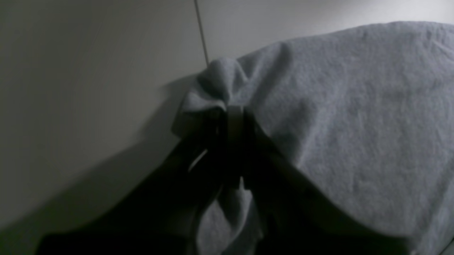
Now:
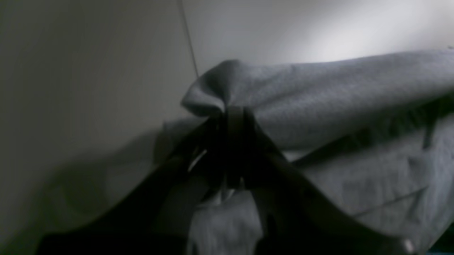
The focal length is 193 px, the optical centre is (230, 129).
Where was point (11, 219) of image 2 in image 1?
out of view
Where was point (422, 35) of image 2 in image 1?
out of view
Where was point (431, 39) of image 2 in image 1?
out of view
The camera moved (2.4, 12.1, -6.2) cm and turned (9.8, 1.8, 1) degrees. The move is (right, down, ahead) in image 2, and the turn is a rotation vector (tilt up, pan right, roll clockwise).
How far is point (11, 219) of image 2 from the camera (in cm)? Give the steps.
In image 1: out of view, so can't triangulate
Depth by eye ≈ 11.8 cm
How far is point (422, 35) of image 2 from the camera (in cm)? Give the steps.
In image 1: out of view, so can't triangulate
Depth by eye ≈ 29.7 cm
